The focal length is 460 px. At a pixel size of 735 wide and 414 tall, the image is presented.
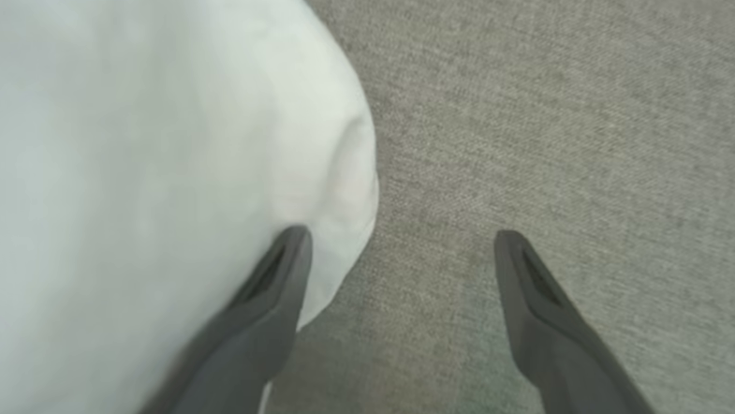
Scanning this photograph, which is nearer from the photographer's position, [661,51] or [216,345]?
[216,345]

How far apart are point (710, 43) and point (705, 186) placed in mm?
42

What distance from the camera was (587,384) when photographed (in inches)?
2.66

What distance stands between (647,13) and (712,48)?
0.021 m

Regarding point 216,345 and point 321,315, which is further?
point 321,315

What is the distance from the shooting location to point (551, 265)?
0.377ft

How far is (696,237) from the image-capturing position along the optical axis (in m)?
0.117

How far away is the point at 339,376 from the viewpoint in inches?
4.41

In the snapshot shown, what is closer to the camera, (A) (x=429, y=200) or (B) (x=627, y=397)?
(B) (x=627, y=397)

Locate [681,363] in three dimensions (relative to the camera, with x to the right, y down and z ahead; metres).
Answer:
(0.079, 0.040, 0.112)

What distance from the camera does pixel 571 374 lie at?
2.76 inches

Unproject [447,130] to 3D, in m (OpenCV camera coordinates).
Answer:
(0.021, -0.020, 0.119)

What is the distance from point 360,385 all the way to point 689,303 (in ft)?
0.284

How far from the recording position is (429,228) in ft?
0.380

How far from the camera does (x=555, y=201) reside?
11.7 centimetres

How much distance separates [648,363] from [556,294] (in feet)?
0.164

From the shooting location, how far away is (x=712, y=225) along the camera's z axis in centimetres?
11.7

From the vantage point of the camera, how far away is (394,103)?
0.393 feet

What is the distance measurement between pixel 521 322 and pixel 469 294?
30 millimetres

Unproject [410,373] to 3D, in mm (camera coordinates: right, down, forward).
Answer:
(11, 40, 112)
